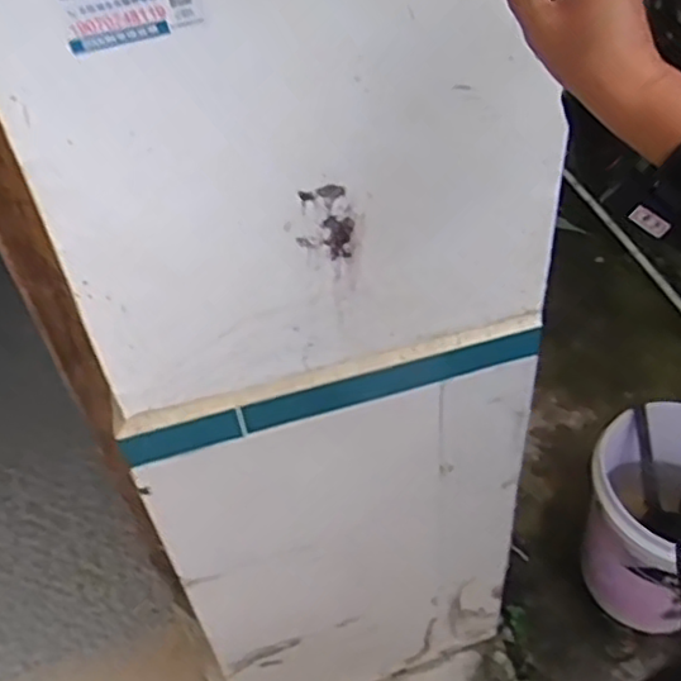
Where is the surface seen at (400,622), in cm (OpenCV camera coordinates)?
(10.1, 44.0, 123.2)

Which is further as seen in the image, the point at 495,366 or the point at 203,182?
the point at 495,366

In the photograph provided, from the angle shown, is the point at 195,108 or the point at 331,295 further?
the point at 331,295

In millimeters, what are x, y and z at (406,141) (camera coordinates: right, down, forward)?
(56, -167, 601)

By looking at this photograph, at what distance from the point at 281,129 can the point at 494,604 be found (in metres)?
0.990

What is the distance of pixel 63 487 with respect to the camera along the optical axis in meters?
1.640

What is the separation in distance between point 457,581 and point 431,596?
49mm

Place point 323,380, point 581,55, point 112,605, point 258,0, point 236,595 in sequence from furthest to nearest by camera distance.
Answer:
point 112,605 → point 236,595 → point 323,380 → point 258,0 → point 581,55

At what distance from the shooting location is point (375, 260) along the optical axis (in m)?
0.680

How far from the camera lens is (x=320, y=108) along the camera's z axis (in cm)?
55.6

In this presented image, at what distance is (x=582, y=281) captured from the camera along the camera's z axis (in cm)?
203.8

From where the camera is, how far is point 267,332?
0.712 m

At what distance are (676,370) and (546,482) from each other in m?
0.525

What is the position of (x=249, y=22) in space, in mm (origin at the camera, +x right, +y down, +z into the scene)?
(-62, -219, 496)

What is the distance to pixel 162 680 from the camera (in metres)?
1.383

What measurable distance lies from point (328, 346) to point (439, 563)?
1.818 ft

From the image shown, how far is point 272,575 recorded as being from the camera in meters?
1.042

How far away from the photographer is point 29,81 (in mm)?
494

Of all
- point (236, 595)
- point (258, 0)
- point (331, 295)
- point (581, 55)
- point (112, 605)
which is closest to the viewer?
point (581, 55)

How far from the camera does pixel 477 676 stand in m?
1.340

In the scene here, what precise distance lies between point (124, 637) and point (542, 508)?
37.24 inches

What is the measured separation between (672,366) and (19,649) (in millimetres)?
1641

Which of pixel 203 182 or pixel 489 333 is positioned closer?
pixel 203 182
